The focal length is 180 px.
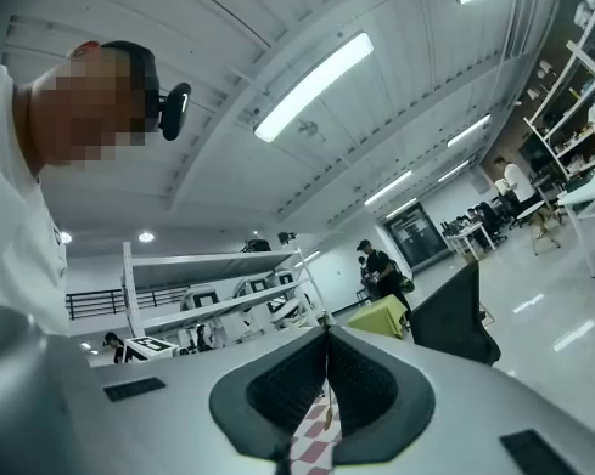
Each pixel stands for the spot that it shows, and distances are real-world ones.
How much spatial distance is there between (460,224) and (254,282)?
5202 millimetres

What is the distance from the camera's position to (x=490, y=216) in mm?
3307

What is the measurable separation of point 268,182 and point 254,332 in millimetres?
3796

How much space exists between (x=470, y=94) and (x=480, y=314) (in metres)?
4.027

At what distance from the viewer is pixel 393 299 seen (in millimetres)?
2385

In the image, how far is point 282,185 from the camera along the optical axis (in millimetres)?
2899

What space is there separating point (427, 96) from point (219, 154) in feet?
10.030

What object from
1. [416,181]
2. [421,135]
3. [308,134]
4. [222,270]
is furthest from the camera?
[416,181]

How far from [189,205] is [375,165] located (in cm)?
332.3

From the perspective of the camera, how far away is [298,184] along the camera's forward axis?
3.025 metres

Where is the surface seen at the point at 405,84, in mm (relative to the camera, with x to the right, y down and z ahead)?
(1334, -2036, 1717)

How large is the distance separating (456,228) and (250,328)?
6.284m

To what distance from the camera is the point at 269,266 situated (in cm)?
270.2

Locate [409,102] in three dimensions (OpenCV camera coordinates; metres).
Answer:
(1.575, -2.023, 2.026)

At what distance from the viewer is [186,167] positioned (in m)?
1.721

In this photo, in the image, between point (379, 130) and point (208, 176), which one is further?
point (379, 130)

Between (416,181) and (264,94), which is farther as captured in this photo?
(416,181)

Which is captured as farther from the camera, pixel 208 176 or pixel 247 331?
pixel 247 331

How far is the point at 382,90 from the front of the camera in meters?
1.765

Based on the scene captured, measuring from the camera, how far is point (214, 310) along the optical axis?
54.02 inches

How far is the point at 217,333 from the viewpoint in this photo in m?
5.471

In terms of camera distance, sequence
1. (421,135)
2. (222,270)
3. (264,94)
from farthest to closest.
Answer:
1. (421,135)
2. (222,270)
3. (264,94)

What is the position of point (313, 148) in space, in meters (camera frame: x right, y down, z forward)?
(0.194, -1.231, 2.395)
